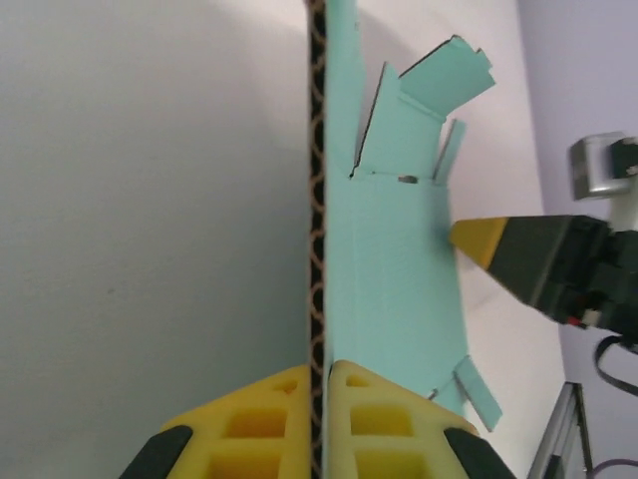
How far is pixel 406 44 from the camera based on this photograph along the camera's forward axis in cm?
29.0

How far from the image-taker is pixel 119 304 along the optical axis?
116mm

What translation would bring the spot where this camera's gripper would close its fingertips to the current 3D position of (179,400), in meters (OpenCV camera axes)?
(-0.046, 0.018, 0.034)

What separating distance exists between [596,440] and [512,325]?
401mm

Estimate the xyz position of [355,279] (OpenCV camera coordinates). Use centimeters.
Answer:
(2.1, 2.1, 20.4)

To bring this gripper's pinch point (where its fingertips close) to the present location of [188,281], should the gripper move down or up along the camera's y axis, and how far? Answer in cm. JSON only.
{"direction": "up", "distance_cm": 2.0}

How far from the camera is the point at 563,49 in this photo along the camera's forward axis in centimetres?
65.4

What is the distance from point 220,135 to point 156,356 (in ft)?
0.273

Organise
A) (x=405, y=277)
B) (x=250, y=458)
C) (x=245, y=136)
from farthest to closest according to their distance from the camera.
(x=405, y=277)
(x=245, y=136)
(x=250, y=458)

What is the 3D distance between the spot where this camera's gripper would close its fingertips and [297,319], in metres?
0.080

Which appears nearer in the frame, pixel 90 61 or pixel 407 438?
pixel 407 438

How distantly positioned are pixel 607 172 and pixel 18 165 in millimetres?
320

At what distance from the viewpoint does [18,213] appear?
9.9 centimetres

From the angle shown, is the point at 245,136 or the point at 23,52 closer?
the point at 23,52

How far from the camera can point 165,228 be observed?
0.424 feet

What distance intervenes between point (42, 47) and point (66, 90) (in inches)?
0.46

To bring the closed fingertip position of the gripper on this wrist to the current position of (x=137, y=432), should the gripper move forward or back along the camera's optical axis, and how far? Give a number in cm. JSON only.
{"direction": "forward", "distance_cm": 2.3}

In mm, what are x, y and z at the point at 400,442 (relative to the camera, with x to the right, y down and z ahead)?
(13, 31, 60)

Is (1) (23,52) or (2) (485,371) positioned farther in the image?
(2) (485,371)

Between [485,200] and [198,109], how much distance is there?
0.343 metres

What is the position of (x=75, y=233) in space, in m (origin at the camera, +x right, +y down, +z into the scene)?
(-0.067, -0.002, 0.108)

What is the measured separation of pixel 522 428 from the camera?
0.435m

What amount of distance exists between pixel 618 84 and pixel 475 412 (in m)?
0.590

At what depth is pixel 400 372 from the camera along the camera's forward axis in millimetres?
231

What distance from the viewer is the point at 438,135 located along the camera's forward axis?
30.0cm

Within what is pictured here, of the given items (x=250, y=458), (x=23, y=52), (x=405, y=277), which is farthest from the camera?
(x=405, y=277)

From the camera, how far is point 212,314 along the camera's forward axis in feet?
0.460
